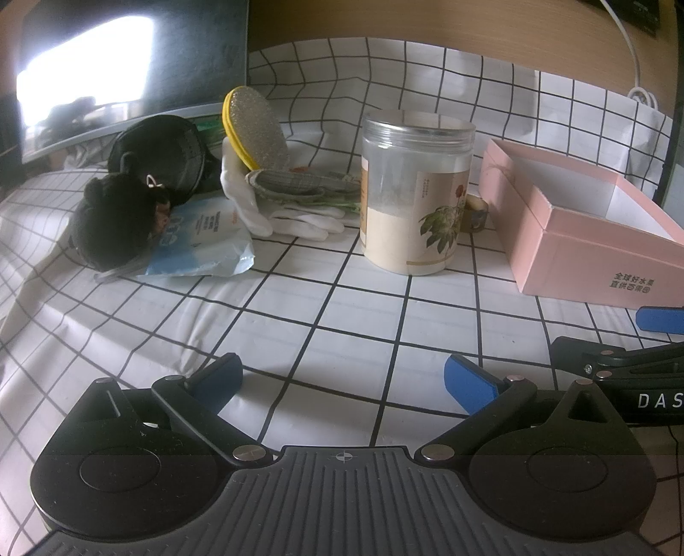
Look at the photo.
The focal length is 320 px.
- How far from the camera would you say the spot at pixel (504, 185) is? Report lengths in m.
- Its depth is about 0.248 metres.
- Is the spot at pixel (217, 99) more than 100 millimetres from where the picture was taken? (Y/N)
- Y
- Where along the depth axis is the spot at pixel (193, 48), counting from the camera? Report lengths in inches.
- Somewhere near 10.5 inches.
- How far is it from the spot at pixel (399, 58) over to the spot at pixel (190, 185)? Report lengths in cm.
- About 28.0 centimetres.
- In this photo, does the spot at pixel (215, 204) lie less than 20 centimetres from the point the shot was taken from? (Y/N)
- N
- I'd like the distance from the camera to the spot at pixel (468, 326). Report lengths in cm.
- Maybe 17.8 centimetres.
